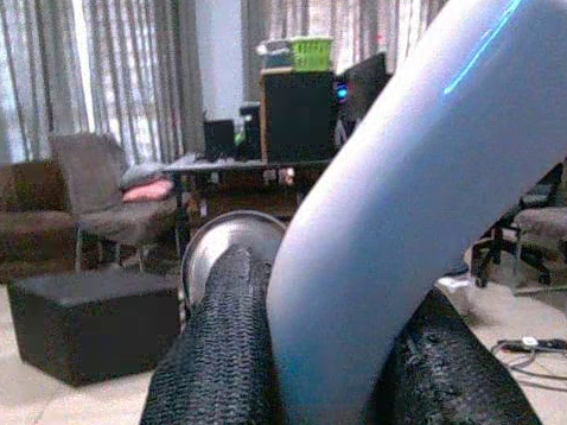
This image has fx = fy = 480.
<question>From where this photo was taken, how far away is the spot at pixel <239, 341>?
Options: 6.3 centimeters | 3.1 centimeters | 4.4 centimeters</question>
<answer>6.3 centimeters</answer>
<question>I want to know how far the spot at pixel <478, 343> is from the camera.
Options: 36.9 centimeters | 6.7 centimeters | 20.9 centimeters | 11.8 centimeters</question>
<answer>6.7 centimeters</answer>
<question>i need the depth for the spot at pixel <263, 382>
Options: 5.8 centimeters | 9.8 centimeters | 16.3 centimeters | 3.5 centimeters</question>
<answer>5.8 centimeters</answer>
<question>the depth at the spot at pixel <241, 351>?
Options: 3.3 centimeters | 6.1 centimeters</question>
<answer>6.1 centimeters</answer>
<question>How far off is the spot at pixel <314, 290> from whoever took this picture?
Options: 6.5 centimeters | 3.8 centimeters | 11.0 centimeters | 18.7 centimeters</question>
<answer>6.5 centimeters</answer>
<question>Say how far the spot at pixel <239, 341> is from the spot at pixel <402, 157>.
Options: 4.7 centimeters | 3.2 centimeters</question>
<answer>3.2 centimeters</answer>
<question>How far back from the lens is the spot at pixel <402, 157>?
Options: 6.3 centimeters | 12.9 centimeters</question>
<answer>6.3 centimeters</answer>
